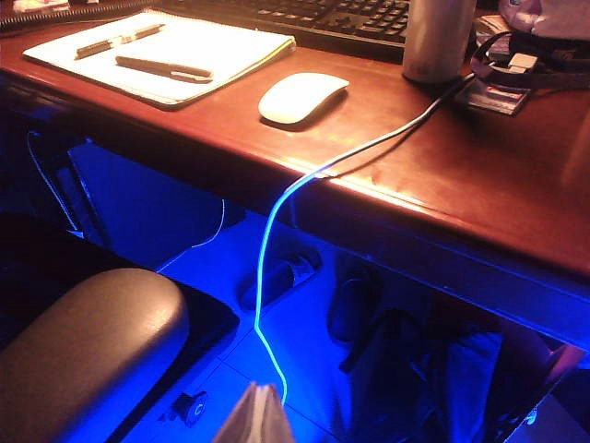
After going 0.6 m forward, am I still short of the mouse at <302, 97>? No
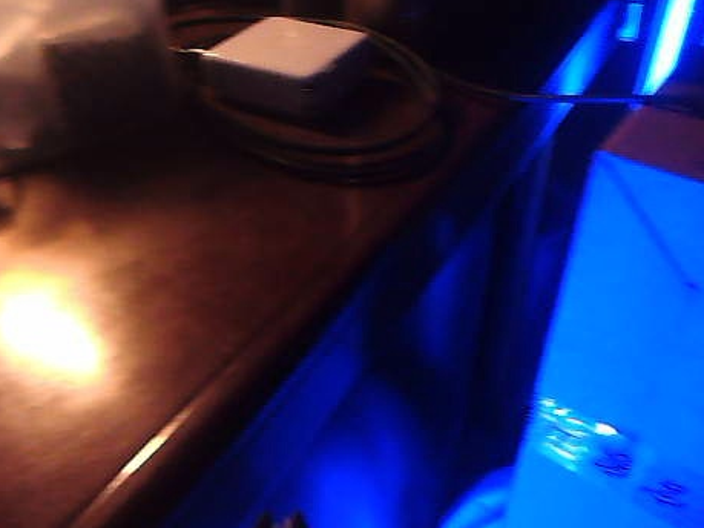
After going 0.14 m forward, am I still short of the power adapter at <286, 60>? Yes
